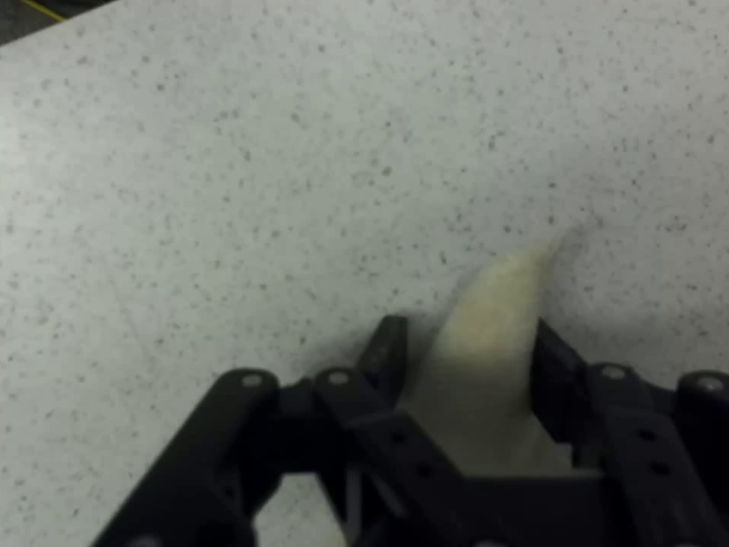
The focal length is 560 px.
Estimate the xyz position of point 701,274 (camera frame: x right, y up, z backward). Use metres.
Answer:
(0.106, 0.000, -0.179)

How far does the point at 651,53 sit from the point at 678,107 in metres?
0.02

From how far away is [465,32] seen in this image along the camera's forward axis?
16.0 centimetres

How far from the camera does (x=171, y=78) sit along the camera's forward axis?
0.501 feet

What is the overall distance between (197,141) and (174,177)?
12mm

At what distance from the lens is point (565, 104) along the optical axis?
166 millimetres

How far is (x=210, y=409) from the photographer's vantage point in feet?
0.36

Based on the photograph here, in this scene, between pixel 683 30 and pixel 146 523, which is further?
pixel 683 30

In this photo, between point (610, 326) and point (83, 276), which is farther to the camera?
point (610, 326)

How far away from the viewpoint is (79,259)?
157mm

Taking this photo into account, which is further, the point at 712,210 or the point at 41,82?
the point at 712,210

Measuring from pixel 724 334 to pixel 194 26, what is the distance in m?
0.19

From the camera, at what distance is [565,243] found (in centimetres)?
17.3

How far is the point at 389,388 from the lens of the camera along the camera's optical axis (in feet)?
0.50

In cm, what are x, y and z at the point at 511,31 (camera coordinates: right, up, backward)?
(4.2, 6.9, -16.1)

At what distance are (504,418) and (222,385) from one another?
77mm

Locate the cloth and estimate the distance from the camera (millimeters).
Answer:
[491,319], 154 millimeters

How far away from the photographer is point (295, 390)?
122mm
